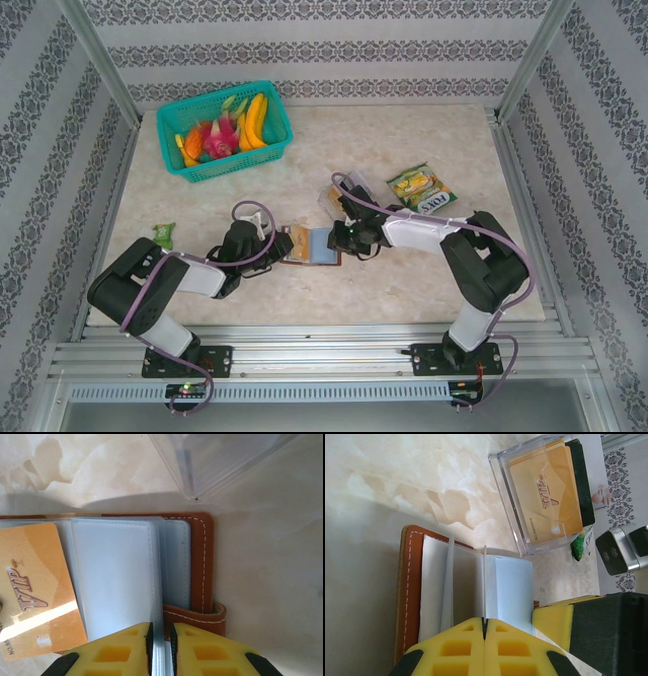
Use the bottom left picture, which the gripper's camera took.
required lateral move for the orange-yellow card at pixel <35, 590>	Left.
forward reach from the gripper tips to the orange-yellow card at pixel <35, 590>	0.030 meters.
